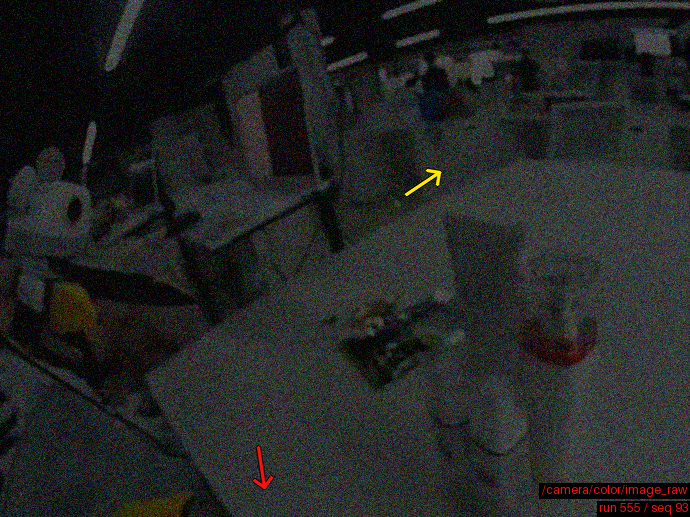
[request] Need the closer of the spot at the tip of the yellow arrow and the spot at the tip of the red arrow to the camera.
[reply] the spot at the tip of the red arrow
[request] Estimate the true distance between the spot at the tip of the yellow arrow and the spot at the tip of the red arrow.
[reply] ~3.087 m
